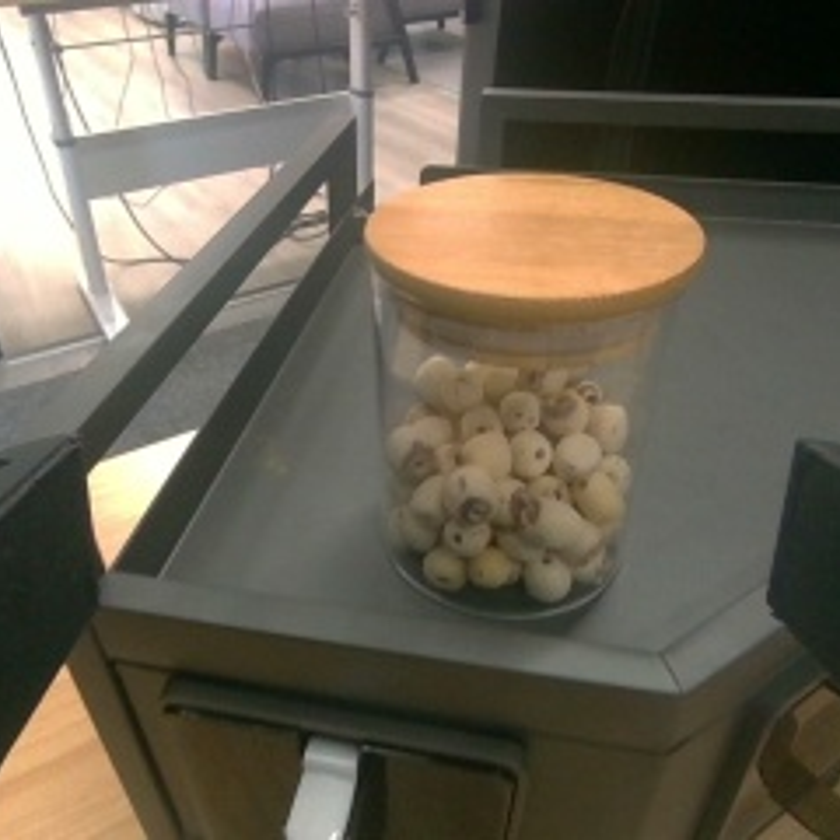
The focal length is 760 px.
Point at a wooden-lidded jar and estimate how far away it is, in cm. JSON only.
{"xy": [533, 267], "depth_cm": 13.8}
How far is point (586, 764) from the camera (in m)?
0.16
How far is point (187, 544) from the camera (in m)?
0.20
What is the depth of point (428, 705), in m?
0.16
